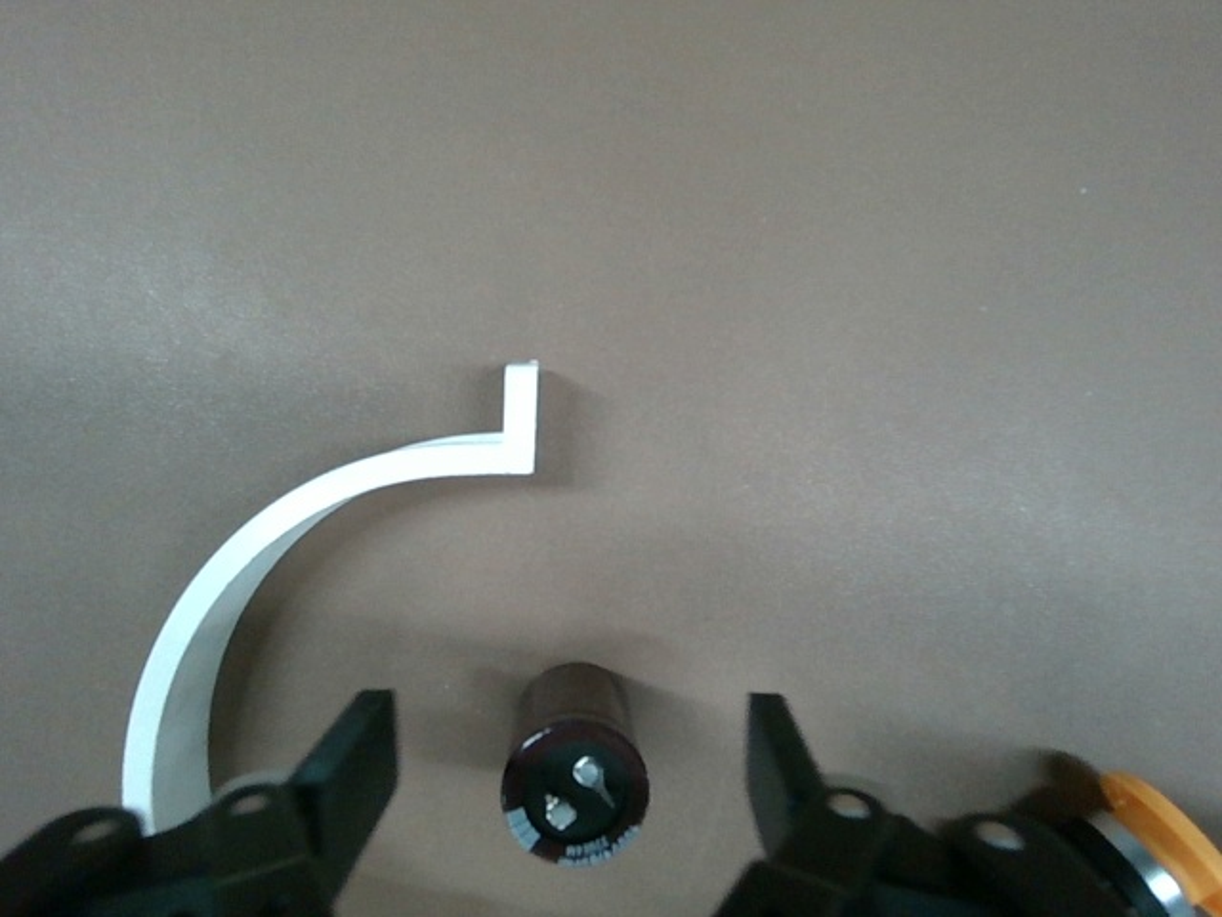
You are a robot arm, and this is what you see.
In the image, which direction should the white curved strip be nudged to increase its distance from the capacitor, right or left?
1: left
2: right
1
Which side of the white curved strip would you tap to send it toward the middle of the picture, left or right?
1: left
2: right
1
